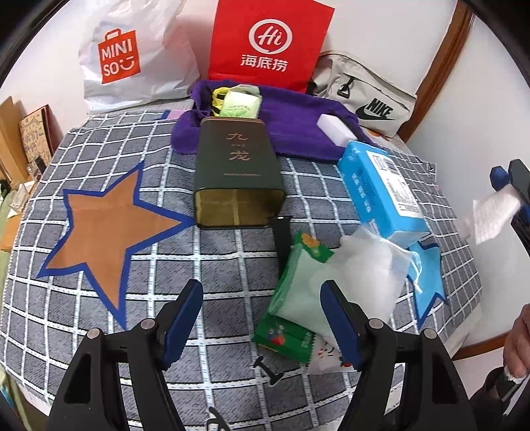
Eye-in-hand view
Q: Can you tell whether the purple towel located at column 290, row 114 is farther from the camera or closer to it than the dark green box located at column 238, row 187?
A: farther
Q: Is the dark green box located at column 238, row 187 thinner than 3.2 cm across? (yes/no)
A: no
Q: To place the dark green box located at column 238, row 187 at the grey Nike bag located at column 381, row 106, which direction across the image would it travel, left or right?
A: right
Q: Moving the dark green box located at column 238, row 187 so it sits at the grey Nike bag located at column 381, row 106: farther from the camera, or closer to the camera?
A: farther
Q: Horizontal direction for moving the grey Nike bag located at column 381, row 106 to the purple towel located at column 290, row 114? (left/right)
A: left
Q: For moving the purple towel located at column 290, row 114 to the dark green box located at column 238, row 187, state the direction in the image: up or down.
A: down
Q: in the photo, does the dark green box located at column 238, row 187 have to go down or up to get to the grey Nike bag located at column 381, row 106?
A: up
